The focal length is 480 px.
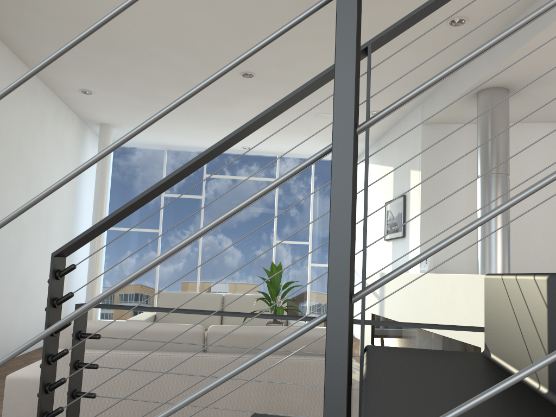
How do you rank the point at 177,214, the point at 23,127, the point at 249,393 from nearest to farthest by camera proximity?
the point at 249,393 < the point at 23,127 < the point at 177,214

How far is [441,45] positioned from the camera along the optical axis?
3.31 m

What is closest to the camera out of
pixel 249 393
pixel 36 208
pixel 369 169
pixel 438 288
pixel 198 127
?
pixel 249 393

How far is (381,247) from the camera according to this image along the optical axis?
5.37 m

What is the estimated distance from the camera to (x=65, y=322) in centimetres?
21

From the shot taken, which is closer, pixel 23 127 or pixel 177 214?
pixel 23 127

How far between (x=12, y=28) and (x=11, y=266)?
181cm

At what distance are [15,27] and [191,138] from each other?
2790 mm

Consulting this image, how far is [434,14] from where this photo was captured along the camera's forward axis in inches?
115

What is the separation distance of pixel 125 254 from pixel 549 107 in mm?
5115

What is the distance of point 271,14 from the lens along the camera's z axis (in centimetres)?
300

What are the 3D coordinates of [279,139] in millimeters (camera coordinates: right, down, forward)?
(16, -993, 5838)

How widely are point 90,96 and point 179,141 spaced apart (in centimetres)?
164

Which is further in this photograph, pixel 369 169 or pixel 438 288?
pixel 369 169

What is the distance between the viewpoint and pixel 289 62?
3.67 metres

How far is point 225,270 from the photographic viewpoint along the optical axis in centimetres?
653

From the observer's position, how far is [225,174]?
6.66 m

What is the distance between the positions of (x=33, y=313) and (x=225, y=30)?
305cm

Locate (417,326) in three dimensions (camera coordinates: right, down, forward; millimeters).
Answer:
(316, 238, 1092)

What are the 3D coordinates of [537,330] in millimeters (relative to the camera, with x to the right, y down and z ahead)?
(374, 158, 694)

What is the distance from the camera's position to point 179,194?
21.5ft

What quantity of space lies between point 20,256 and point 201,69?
217 cm
